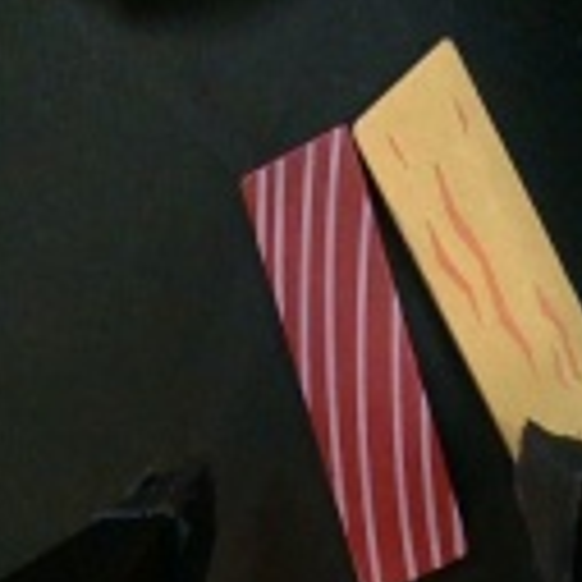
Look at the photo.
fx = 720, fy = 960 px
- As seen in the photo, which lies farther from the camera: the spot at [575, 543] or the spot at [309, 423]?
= spot at [309, 423]
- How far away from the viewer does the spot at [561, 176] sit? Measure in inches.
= 6.3
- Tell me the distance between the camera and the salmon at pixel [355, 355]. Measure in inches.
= 6.3
